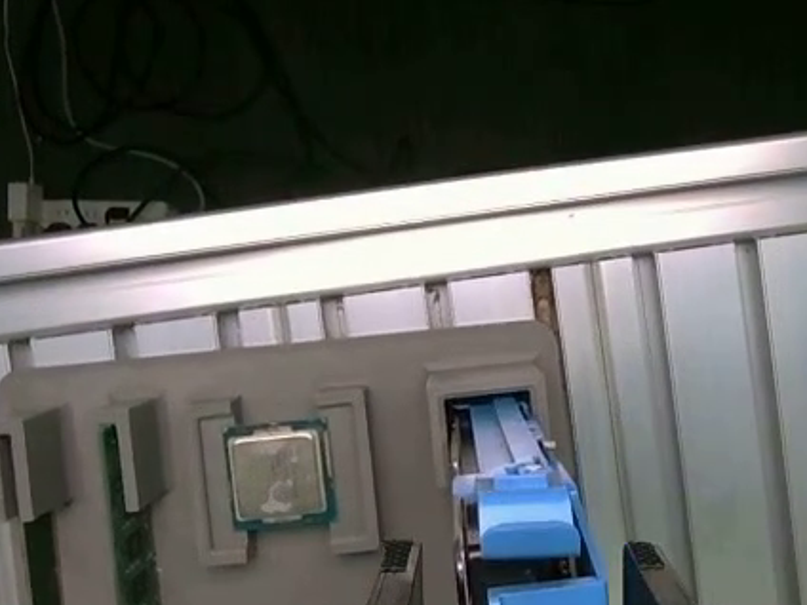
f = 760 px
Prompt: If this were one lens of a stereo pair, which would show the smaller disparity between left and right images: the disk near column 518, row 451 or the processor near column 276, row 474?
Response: the processor

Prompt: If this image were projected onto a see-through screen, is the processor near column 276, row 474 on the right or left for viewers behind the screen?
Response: right

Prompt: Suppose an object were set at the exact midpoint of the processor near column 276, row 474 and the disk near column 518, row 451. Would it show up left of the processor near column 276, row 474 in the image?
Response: no

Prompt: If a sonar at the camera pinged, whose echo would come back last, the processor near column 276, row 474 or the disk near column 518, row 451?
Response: the processor

